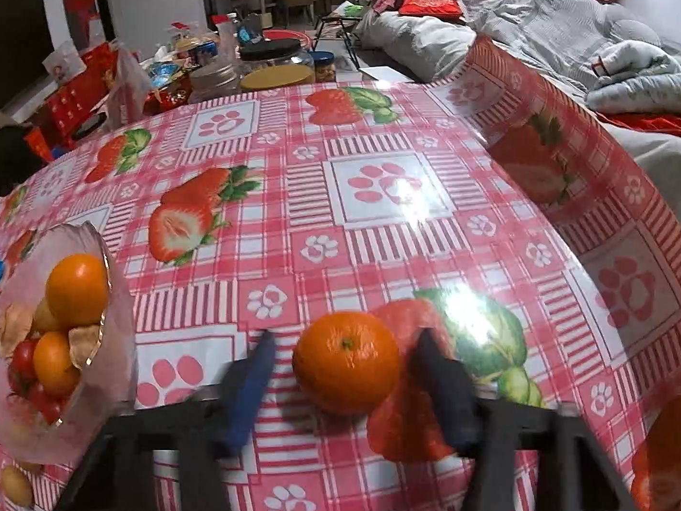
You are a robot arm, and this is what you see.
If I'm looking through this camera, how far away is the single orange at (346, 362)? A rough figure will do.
9 cm
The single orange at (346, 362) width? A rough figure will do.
4 cm
